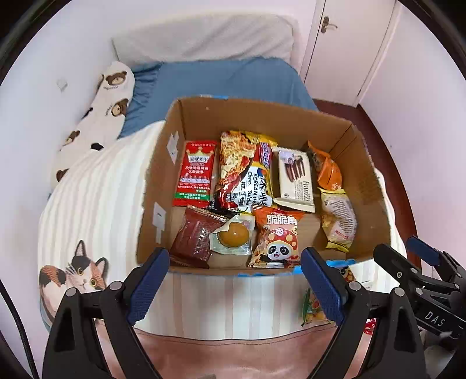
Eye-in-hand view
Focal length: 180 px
hey, quick one: if someone slid the bear-print pillow seen at (x=102, y=116) over to the panda snack pack seen at (x=277, y=238), would it be getting closer to the camera or farther from it? Return JSON.
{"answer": "closer"}
To end up at the open cardboard box seen at (x=367, y=186), should the Korean noodle pack seen at (x=247, y=174) be nudged left or right? Return JSON.
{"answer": "right"}
From the camera's view, to reach the open cardboard box seen at (x=367, y=186), which way must the panda snack pack seen at (x=277, y=238) travel horizontally? Return JSON.
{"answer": "right"}
To bring the bear-print pillow seen at (x=102, y=116) over to the Franzzi biscuit pack seen at (x=296, y=177), does the robot need to move it down or up in the image? Return JSON.
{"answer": "down"}
For a robot that picked up the Franzzi biscuit pack seen at (x=296, y=177), which way would it carry it to reach the open cardboard box seen at (x=367, y=186), left or right in the frame? Return JSON.
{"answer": "right"}
Do you think the egg pack seen at (x=233, y=234) is narrow enough for the gripper fingers if they open to 4cm? Return JSON.
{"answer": false}
Keeping the open cardboard box seen at (x=367, y=186) where it is, which way must the red spicy-strip pack seen at (x=195, y=173) be moved to reach it, right or left? Return JSON.
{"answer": "right"}
